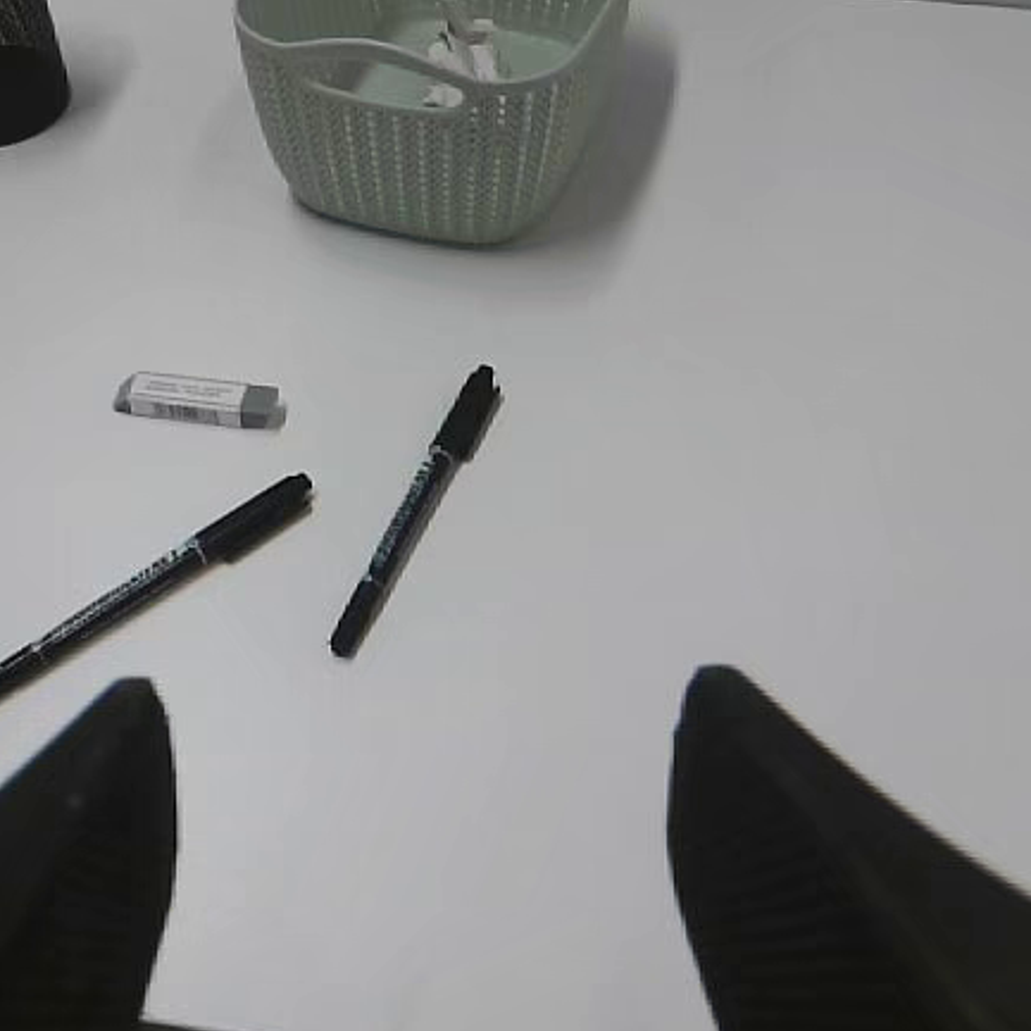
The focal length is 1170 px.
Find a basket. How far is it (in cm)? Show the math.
Position in the image: (470, 172)
Edge pixels: (260, 119), (594, 119)
Size in pixels = 594 - 260 = 334 px
True size: about 14.0 cm
Depth = focal length * true size / size in pixels = 1170 * 14.0 / 334 = 49.0 cm
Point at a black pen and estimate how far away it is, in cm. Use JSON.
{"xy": [453, 446], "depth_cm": 43.6}
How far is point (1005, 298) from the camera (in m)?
0.495
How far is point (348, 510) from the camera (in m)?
0.428
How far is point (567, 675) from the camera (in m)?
0.386
